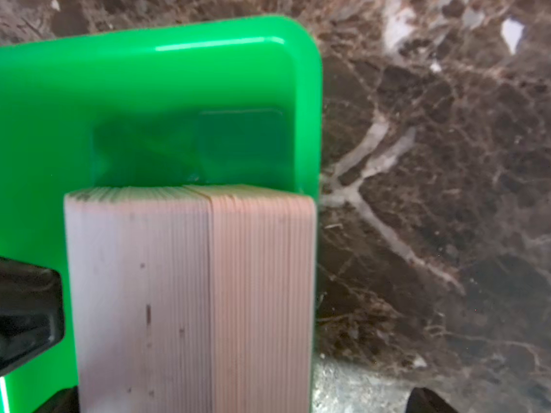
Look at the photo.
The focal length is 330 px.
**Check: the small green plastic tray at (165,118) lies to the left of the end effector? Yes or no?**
yes

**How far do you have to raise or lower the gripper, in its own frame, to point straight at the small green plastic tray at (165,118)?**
0.066 meters up

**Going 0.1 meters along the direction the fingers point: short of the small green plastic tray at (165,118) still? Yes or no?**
no

